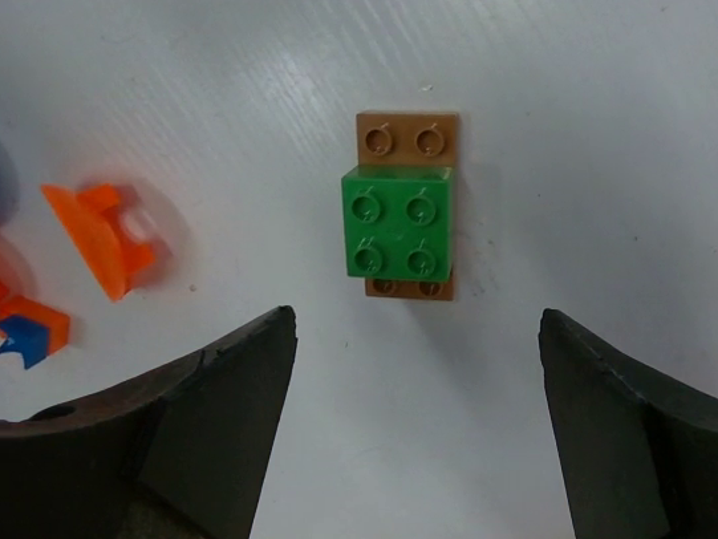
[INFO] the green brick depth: 152 mm
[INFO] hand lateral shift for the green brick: left by 5 mm
